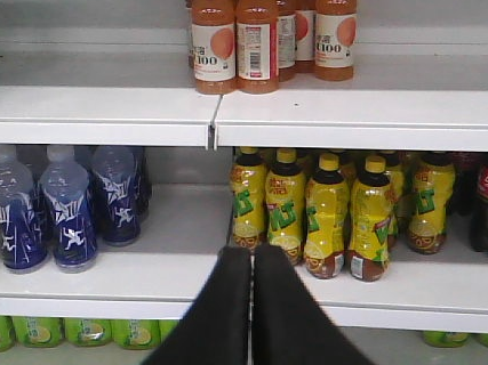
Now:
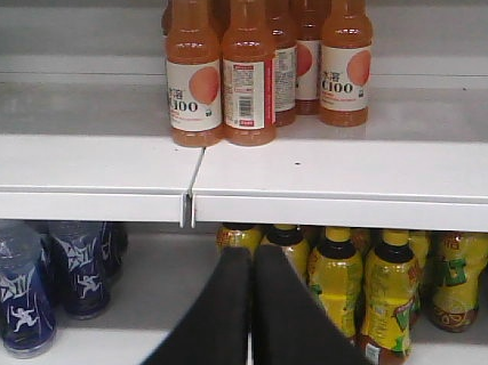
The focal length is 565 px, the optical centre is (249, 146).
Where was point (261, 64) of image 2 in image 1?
[267, 26]
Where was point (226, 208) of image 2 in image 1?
[241, 135]
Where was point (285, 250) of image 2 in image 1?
[286, 179]
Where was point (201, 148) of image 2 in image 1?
[219, 95]
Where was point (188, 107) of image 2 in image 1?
[209, 61]
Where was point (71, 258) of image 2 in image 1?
[110, 192]
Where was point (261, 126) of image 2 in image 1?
[267, 77]
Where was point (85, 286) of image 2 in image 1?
[121, 217]
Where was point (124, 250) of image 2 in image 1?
[149, 196]
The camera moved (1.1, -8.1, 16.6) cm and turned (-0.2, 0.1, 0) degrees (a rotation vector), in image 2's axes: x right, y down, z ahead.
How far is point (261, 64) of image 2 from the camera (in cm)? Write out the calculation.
Match in image 1: (267, 26)
Lens distortion: small
With the camera's turn undone = (267, 26) rotated by (0.2, -0.1, 0) degrees = (266, 24)
Disparity in y = 24 - 64 = -40 px
Pixels from centre = 24 - 146 = -122 px
Depth = (focal length * move down - pixels from centre * move ahead) / disparity = (565 * (-8.1) - (-122) * 16.6) / (-40) = (-4576.5 - (-2025.2)) / (-40) = -2551.3 / (-40) = 63.8 cm
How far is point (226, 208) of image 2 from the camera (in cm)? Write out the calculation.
Match in image 1: (241, 135)
Lens distortion: small
With the camera's turn undone = (241, 135) rotated by (0.2, -0.1, 0) degrees = (240, 133)
Disparity in y = 133 - 208 = -75 px
Pixels from centre = 133 - 146 = -13 px
Depth = (focal length * move down - pixels from centre * move ahead) / disparity = (565 * (-8.1) - (-13) * 16.6) / (-75) = (-4576.5 - (-215.8)) / (-75) = -4360.7 / (-75) = 58.1 cm
